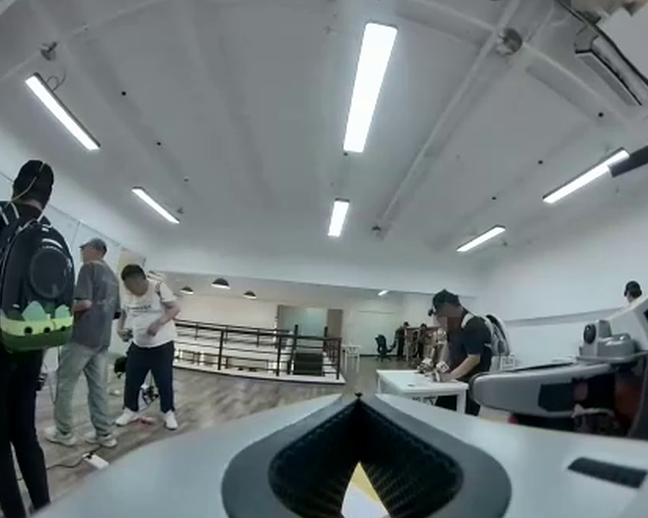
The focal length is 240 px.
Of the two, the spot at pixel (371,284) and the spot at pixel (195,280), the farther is the spot at pixel (195,280).
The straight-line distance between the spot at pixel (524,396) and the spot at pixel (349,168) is 3.80 m.
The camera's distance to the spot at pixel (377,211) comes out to 4.53 m.
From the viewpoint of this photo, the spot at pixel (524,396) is 0.11 m away.
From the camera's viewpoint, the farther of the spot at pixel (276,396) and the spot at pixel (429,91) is the spot at pixel (276,396).
